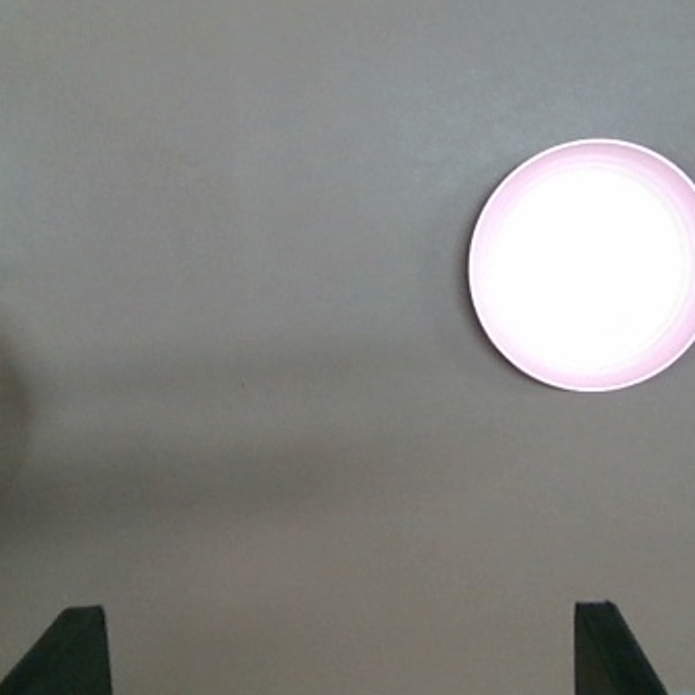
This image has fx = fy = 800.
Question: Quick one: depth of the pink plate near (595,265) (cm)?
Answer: 63.3cm

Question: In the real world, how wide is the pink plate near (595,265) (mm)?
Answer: 199mm

